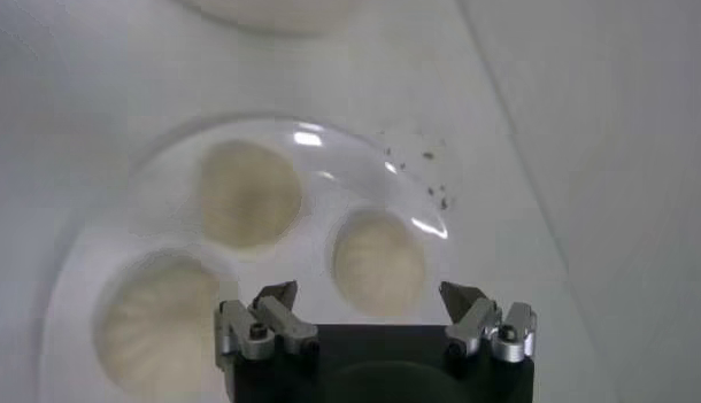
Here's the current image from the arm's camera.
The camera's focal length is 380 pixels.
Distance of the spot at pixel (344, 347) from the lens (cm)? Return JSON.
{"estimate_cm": 15.1}

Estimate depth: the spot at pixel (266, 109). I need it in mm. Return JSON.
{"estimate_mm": 310}

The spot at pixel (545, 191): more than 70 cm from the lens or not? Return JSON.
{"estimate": false}

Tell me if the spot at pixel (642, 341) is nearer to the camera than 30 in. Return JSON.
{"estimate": true}

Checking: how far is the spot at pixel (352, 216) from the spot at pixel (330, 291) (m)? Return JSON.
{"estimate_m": 0.067}

